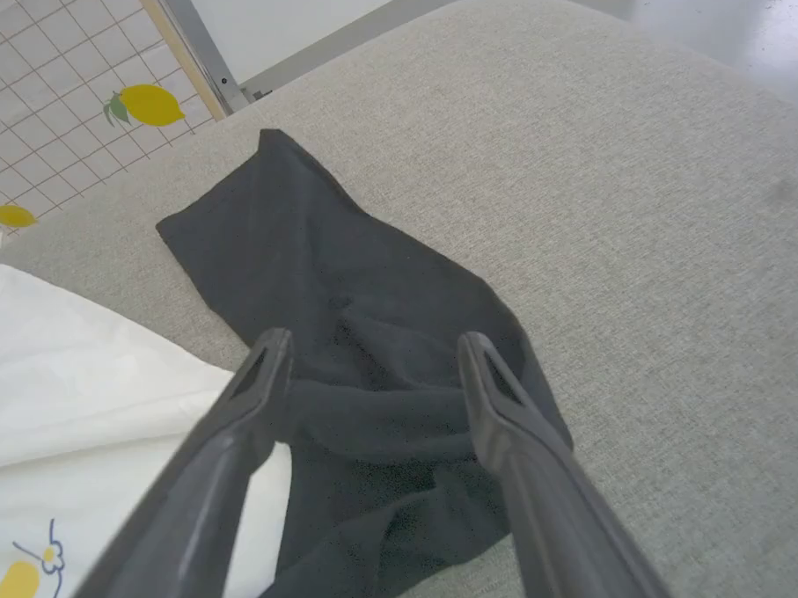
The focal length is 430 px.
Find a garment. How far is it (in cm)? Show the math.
Location: (298, 266)
Endpoints: (329, 174), (416, 581)
Size in pixels = √((416 - 329)² + (581 - 174)²) = 416 px
Physical size ≈ 21.1 cm
Distance from the camera = focal length · physical size / size in pixels = 430 · 21.1 / 416 = 21.8 cm
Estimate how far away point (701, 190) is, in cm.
21.4
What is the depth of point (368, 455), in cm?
16.9
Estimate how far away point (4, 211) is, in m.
0.780
